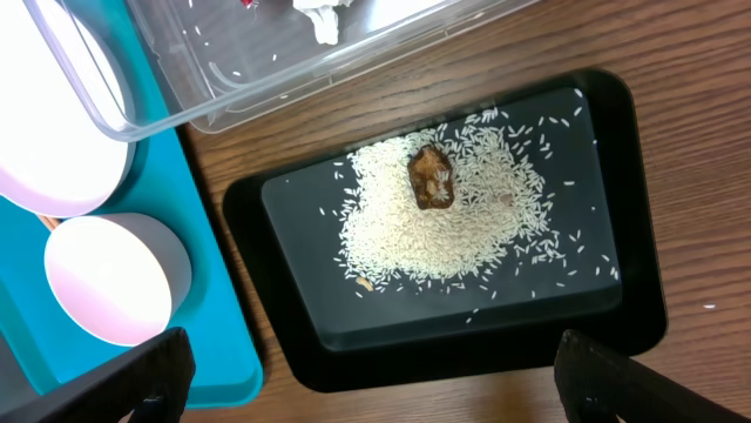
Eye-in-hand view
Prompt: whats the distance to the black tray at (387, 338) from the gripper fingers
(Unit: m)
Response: Looks like 0.246m.

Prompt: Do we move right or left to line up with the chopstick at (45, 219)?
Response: left

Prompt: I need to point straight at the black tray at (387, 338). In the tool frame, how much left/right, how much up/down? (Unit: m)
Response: Shift 0.012m right and 0.166m down.

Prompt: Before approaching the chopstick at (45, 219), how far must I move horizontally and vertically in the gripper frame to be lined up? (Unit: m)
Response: Move the gripper 0.314m left and 0.086m down.

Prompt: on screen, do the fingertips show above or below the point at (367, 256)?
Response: In the picture, the fingertips are below the point at (367, 256).

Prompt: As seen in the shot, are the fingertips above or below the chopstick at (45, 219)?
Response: In the shot, the fingertips are below the chopstick at (45, 219).

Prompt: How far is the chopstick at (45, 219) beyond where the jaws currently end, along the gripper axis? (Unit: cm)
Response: Approximately 24.9cm.

